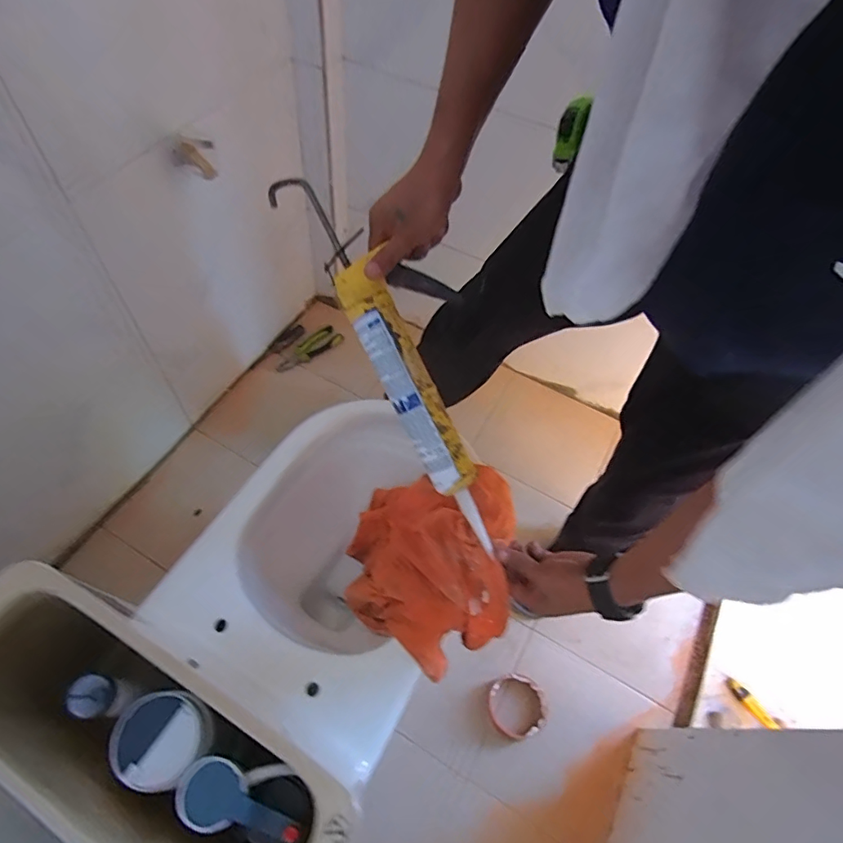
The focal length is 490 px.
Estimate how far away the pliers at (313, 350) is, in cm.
130.3
